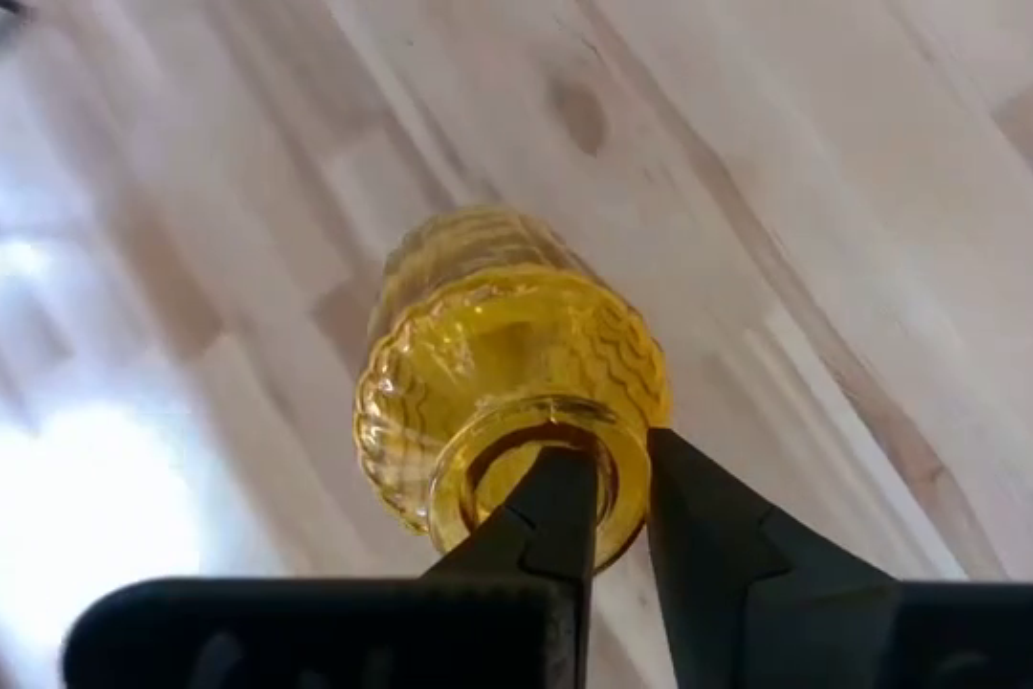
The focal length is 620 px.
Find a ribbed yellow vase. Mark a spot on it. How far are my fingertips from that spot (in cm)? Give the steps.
Where the fingertips would meet: pixel (627, 458), depth ≈ 11.0 cm
Ribbed yellow vase: pixel (517, 360), depth ≈ 10.3 cm
Forward = object depth - fingertip depth = 10.3 - 11.0 = -0.7 cm
Right of the fingertips ≈ -1.9 cm
Down from the fingertips ≈ -1.7 cm
Straight-line distance = √(forward² + right² + down²) = √((-0.7)² + (-1.9)² + (-1.7)²) = 2.6 cm
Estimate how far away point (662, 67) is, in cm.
24.3
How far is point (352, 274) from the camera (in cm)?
28.4
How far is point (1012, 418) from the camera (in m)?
0.221
